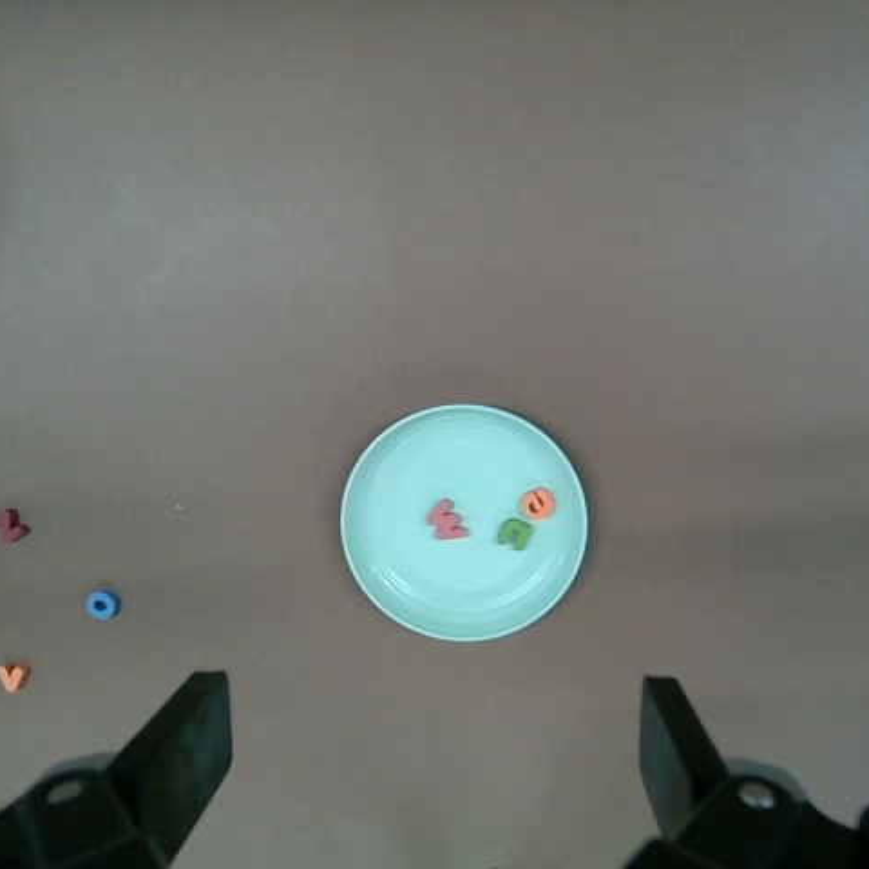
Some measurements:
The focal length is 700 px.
width across the blue plate = 0.197 m.
the blue plate observed depth = 0.593 m.
